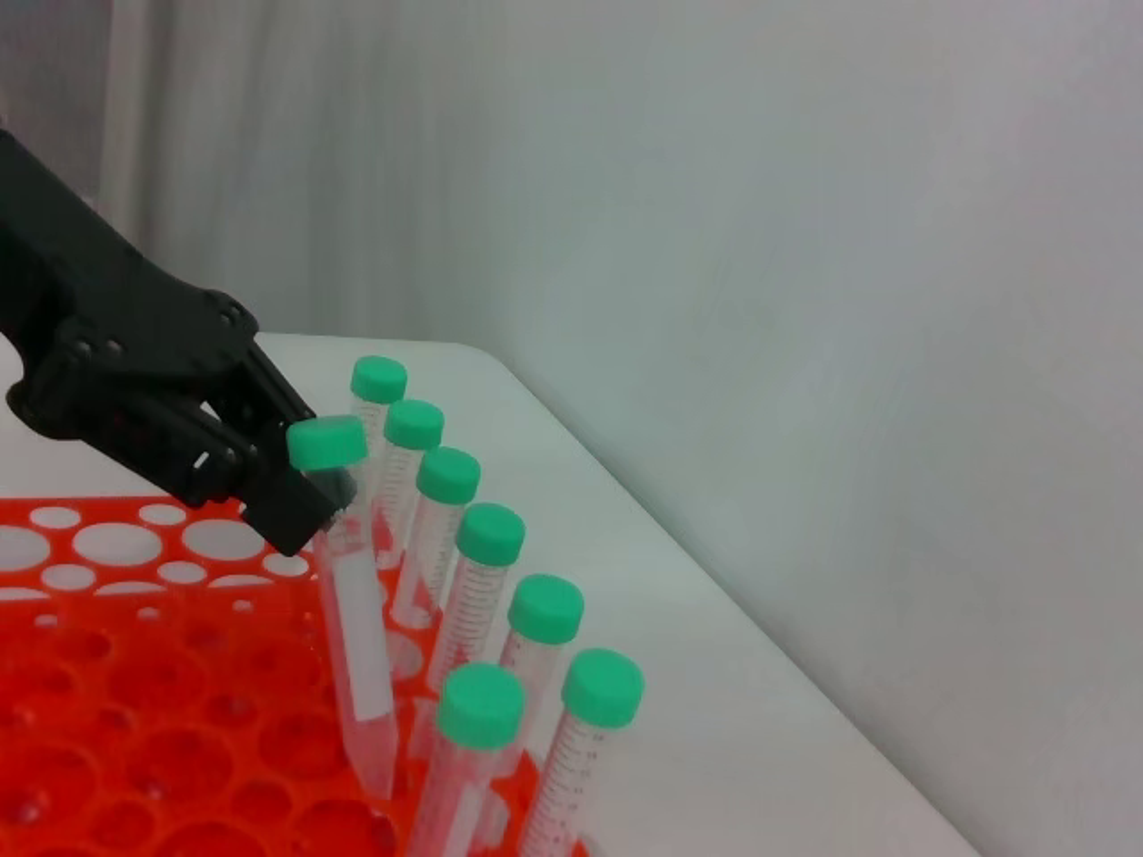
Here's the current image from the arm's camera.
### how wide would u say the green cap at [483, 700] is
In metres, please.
0.019 metres

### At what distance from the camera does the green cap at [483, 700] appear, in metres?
0.254 metres

